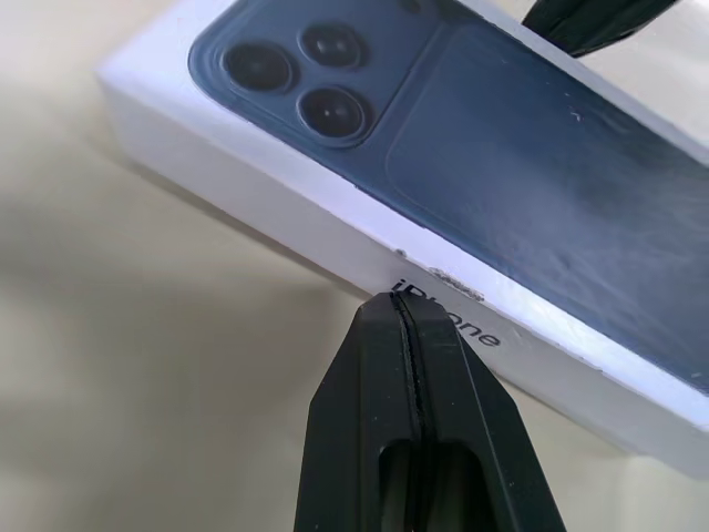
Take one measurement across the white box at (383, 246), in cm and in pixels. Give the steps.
True span ~ 15.8 cm
Edges: (135, 39), (624, 447)
Span in pixels = sqrt((624 - 135)**2 + (447 - 39)**2) = 637 px
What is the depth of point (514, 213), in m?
0.10
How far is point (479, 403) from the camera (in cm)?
6.1
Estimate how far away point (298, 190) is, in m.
0.09
